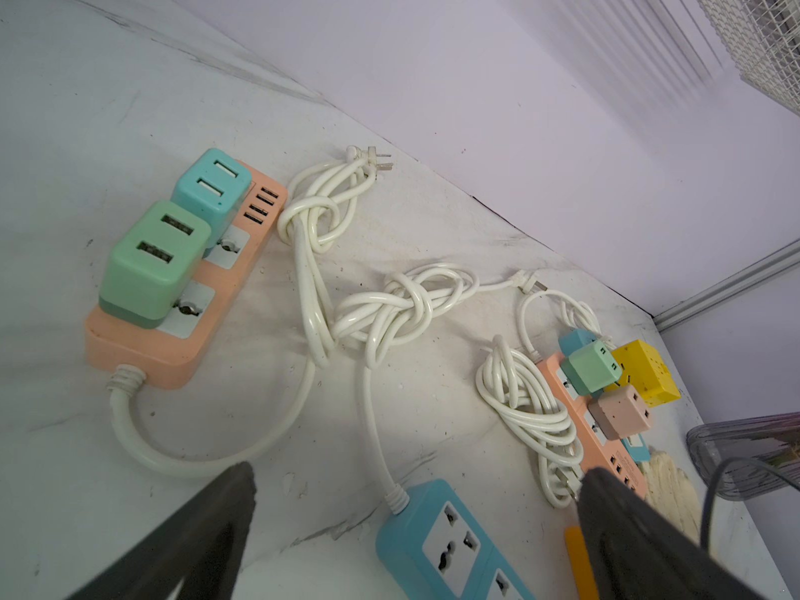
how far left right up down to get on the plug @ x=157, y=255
Left: 11.7 centimeters, up: 3.6 centimeters

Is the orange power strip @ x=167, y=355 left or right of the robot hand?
Left

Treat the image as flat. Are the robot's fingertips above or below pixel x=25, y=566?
Above

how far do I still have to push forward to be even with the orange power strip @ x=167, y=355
7.7 centimeters

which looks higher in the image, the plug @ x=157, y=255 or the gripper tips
The plug @ x=157, y=255

